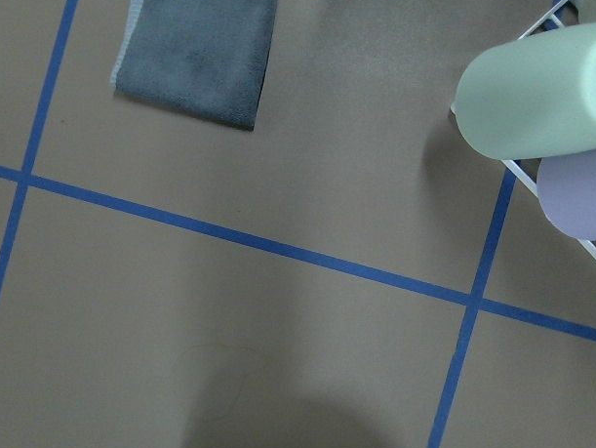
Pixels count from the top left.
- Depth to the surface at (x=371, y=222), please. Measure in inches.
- around 14.9 in
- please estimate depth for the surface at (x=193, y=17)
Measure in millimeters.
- around 377 mm
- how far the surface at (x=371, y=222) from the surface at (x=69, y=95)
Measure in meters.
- around 0.284 m
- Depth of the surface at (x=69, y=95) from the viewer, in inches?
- around 15.5 in
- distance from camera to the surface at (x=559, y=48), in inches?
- around 9.4 in
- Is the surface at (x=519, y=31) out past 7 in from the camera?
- yes
